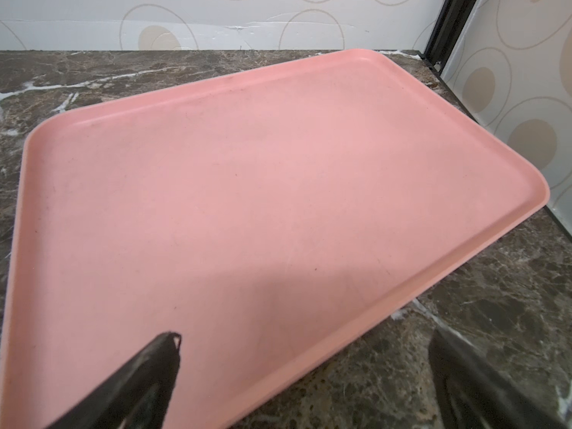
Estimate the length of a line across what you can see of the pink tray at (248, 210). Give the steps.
Actual span: about 38.6 cm
Edge pixels: (7, 298), (544, 181)
Apparent span = sqrt((544 - 7)^2 + (298 - 181)^2) = 550 px
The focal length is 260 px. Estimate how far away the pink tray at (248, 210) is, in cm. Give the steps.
Distance from the camera = focal length * actual span / apparent span = 260 * 38.6 / 550 = 18.2 cm
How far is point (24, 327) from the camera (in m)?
0.143
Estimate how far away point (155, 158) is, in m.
0.224
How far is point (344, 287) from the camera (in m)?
0.170
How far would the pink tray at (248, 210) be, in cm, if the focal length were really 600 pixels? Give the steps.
Distance from the camera = focal length * actual span / apparent span = 600 * 38.6 / 550 = 42.1 cm
